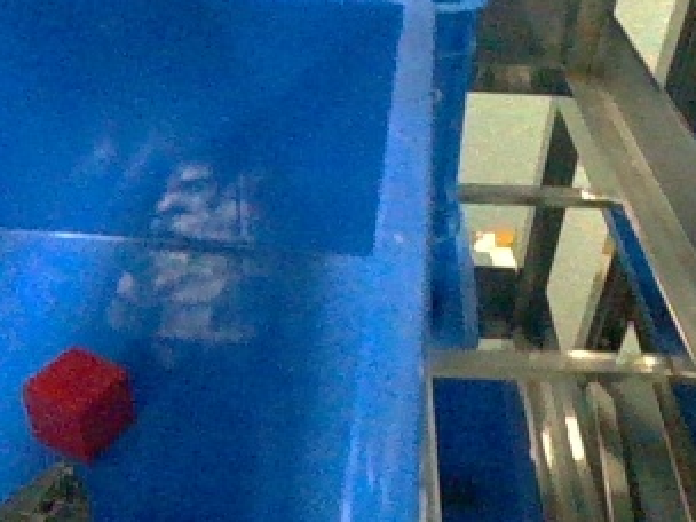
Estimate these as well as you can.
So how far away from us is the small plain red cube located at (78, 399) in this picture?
42.7 cm
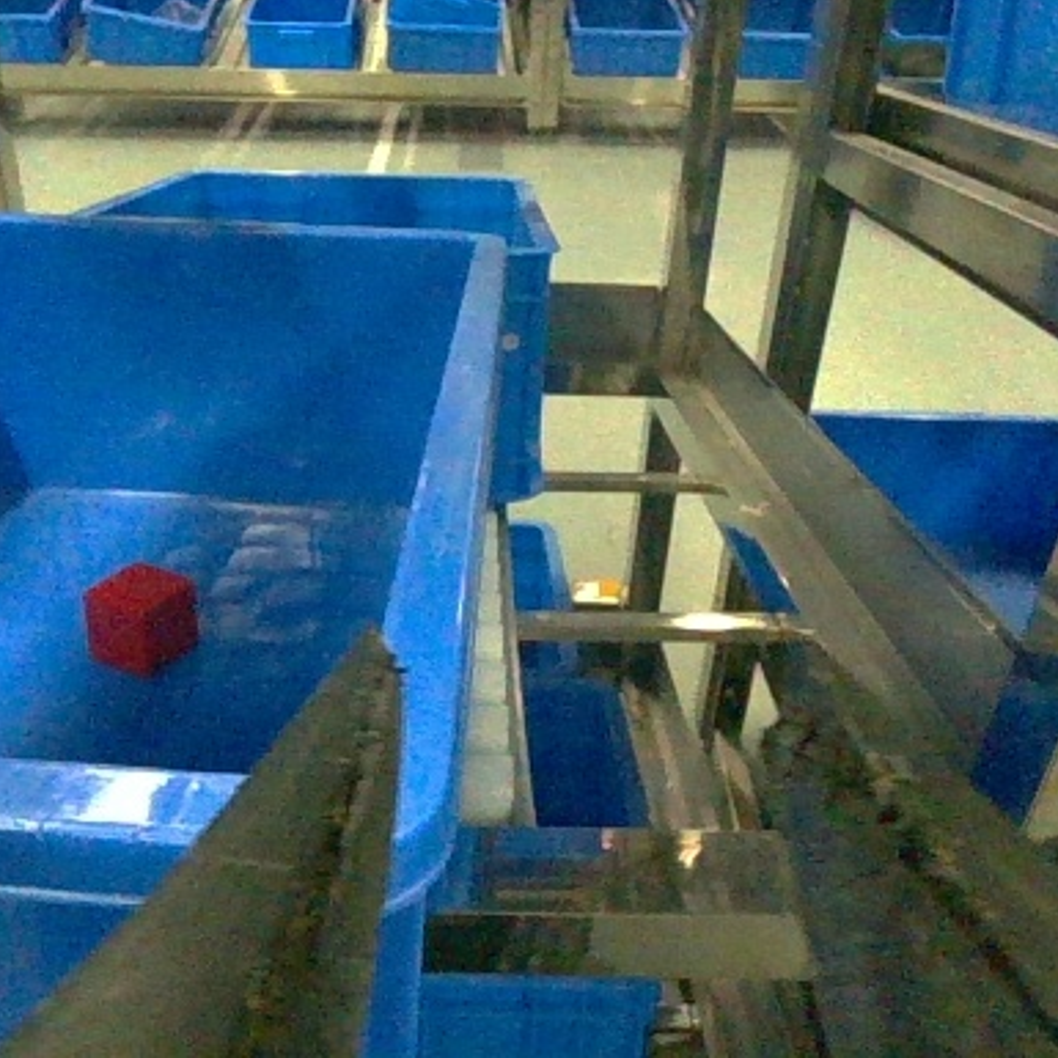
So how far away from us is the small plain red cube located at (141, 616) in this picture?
48.7 cm
